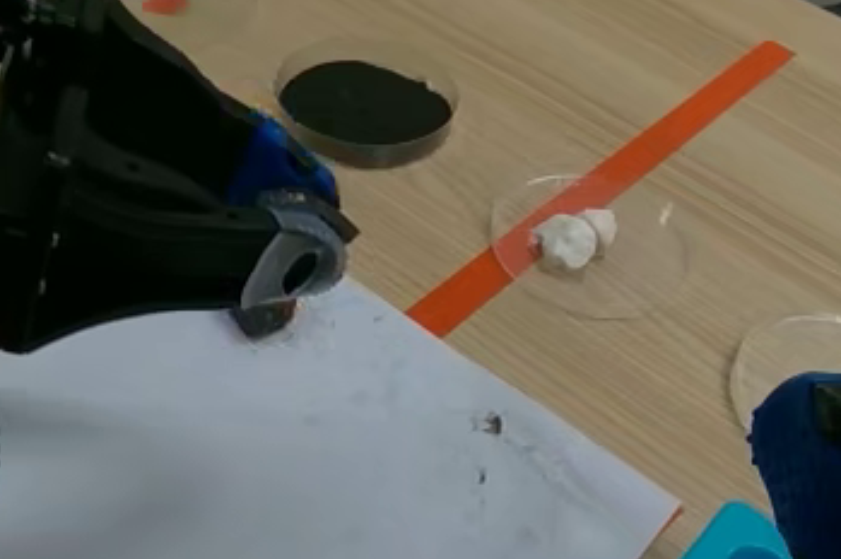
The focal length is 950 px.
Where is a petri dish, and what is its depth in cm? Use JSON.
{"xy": [630, 280], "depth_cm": 41.6}
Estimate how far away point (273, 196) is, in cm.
25.4
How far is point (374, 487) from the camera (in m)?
0.334
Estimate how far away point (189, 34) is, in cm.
48.7
